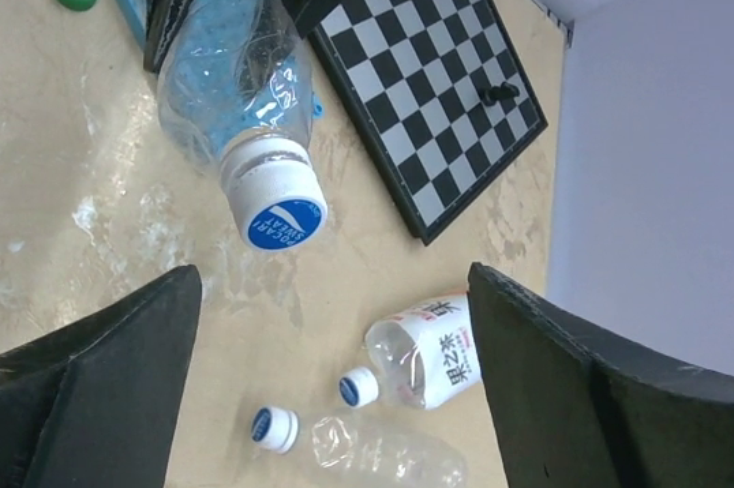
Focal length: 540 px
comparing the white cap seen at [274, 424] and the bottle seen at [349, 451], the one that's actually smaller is the white cap.
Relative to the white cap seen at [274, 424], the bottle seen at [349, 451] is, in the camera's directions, 5 cm to the right, 3 cm down and 2 cm forward.
